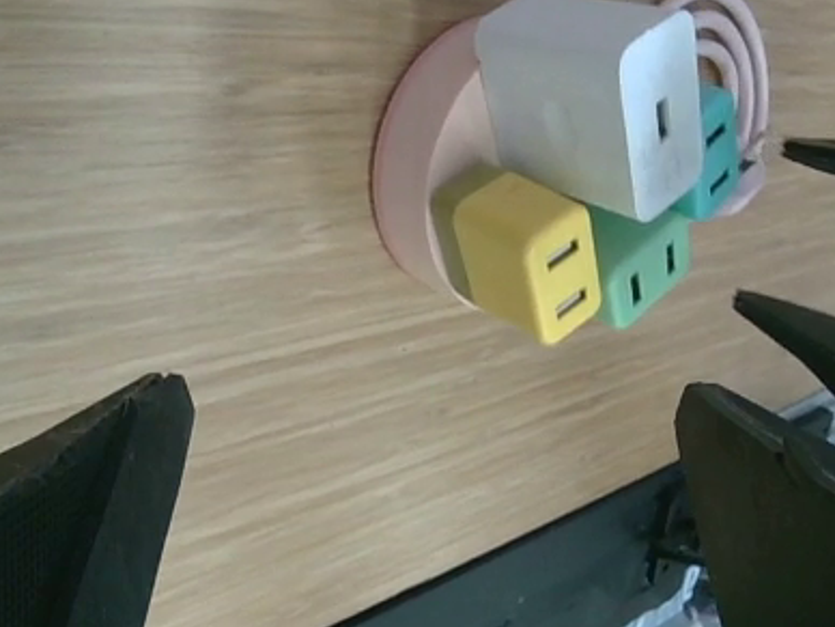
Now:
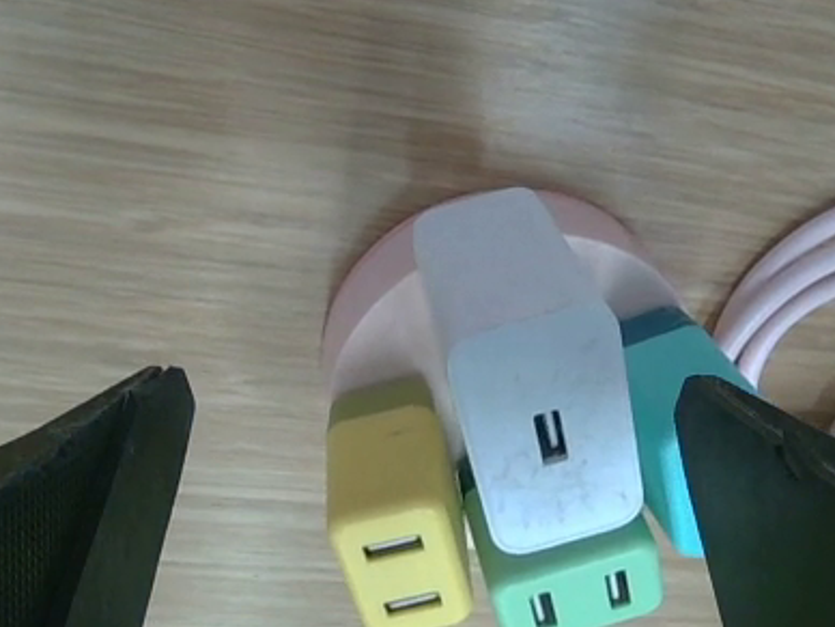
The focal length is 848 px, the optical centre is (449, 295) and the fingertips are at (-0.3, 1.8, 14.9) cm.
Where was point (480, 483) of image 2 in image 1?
[632, 166]
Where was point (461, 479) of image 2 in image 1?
[576, 200]
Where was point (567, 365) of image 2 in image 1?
[672, 58]
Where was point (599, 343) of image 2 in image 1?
[687, 38]
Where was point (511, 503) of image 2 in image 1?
[645, 179]
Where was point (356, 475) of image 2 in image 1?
[510, 218]
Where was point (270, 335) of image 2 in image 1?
[333, 177]
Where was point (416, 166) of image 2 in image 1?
[423, 4]
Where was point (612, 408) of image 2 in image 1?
[691, 91]
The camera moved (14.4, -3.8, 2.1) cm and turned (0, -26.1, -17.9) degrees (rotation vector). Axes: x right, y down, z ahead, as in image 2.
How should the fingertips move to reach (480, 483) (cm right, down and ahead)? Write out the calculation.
Same point in image 1: (632, 166)
Lens distortion: small
Without the rotation = (632, 166) rotated by (0, 26.1, 17.9) degrees = (1155, 283)
Parallax in x = 1155 - 480 = 675 px
Pixels from centre = 1155 - 449 = 706 px
Depth = (focal length · move right - pixels from centre · move ahead) / parallax = (848 · 14.4 - 706 · 2.1) / 675 = (12211.2 - 1482.6) / 675 = 10728.6 / 675 = 15.9 cm
Right of the camera = (x - centre x) · depth / focal length = (480 - 449) · 15.9 / 848 = 0.6 cm
Down from the camera = (y - centre y) · depth / focal length = (483 - 295) · 15.9 / 848 = 3.5 cm
Offset = (right, down, depth) - fingertips = (0.6, 3.5, 15.9) - (-0.3, 1.8, 14.9) = (0.9, 1.7, 1.0) cm
Between the fingers? no
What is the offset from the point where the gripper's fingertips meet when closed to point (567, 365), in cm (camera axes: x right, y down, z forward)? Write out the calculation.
Same point in image 1: (672, 58)
Lens distortion: small
Without the rotation = (672, 58) rotated by (0, 26.1, 17.9) degrees = (1268, 163)
Parallax in x = 1268 - 567 = 701 px
Pixels from centre = 1268 - 449 = 819 px
Depth = (focal length · move right - pixels from centre · move ahead) / parallax = (848 · 14.4 - 819 · 2.1) / 701 = (12211.2 - 1719.9) / 701 = 10491.3 / 701 = 15.0 cm
Right of the camera = (x - centre x) · depth / focal length = (567 - 449) · 15.0 / 848 = 2.1 cm
Down from the camera = (y - centre y) · depth / focal length = (365 - 295) · 15.0 / 848 = 1.2 cm
Offset = (right, down, depth) - fingertips = (2.1, 1.2, 15.0) - (-0.3, 1.8, 14.9) = (2.4, -0.6, 0.1) cm
Between the fingers? maybe
